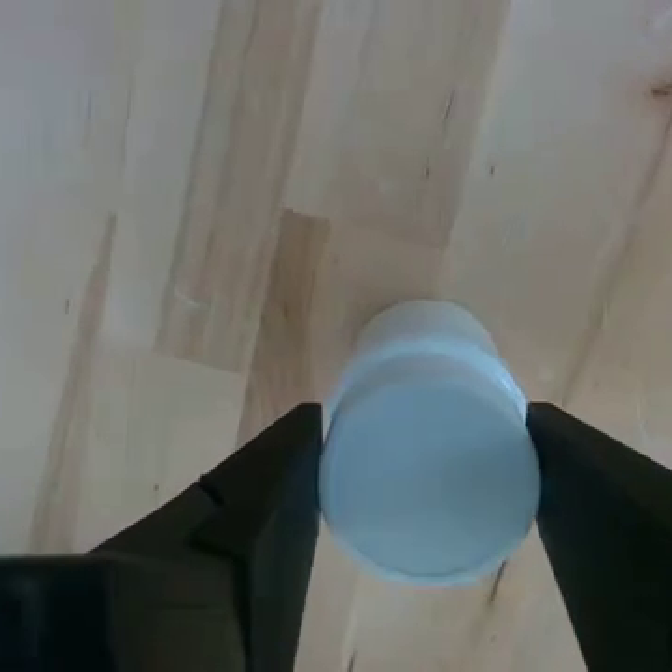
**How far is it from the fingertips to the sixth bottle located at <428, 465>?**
13 millimeters

